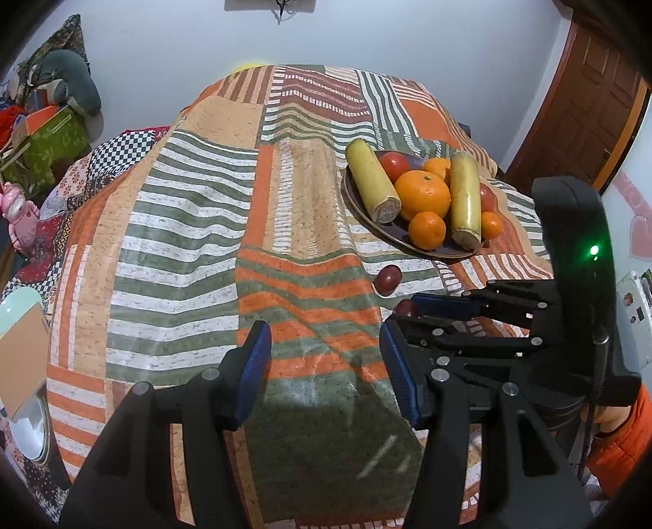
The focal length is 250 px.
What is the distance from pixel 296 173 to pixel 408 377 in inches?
10.22

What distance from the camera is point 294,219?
0.249 m

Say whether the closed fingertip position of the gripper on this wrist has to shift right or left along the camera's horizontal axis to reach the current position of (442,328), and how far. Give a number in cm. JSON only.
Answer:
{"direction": "right", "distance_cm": 6.9}

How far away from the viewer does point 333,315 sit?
0.595 feet

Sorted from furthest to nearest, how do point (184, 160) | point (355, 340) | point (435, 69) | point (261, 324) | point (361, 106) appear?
1. point (435, 69)
2. point (361, 106)
3. point (184, 160)
4. point (355, 340)
5. point (261, 324)

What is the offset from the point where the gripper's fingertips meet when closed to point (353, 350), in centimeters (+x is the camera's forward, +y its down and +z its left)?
(3.3, 2.5, -1.8)

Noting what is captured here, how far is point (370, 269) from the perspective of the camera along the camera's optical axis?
0.703 feet

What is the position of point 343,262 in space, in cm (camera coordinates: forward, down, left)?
(20.5, 0.0, -1.4)

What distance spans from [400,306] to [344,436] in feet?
0.343

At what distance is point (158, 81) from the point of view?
2.491 ft

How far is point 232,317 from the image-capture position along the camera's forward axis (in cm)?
16.3

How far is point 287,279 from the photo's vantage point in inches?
7.80

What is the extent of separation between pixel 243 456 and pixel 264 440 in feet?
0.056

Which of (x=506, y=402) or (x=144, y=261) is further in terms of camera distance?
(x=144, y=261)

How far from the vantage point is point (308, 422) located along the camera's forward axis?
121 millimetres

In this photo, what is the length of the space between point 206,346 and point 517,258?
1.173 ft

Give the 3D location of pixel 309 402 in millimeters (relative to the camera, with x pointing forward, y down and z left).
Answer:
(127, 80, 10)

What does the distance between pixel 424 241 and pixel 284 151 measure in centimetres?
21.0

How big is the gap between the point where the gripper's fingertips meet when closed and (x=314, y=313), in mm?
53

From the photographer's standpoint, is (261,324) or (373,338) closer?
(261,324)

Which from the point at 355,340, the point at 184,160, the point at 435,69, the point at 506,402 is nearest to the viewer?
the point at 506,402

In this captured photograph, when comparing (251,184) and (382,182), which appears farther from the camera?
(251,184)

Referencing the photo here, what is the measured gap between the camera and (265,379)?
0.132 m

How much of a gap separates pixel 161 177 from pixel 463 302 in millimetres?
294

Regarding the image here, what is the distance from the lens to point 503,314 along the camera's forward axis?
13.8 cm

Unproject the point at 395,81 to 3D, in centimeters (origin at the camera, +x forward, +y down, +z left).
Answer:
(54.5, -50.4, -19.1)

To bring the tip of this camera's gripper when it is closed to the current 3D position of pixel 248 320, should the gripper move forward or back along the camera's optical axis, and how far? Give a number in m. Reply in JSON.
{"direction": "forward", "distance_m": 0.031}
